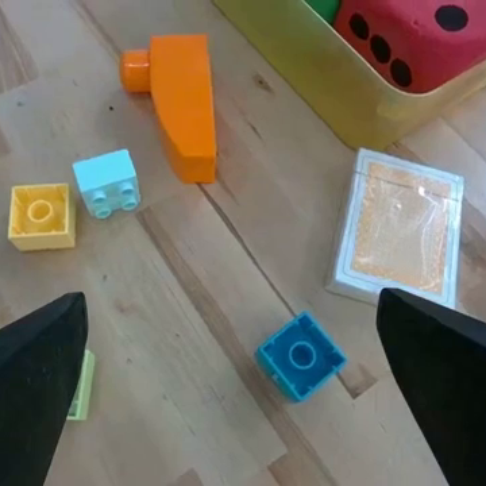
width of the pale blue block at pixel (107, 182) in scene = 31 mm
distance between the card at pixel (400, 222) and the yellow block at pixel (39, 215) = 204 mm
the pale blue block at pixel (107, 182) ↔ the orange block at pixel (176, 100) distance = 68 mm
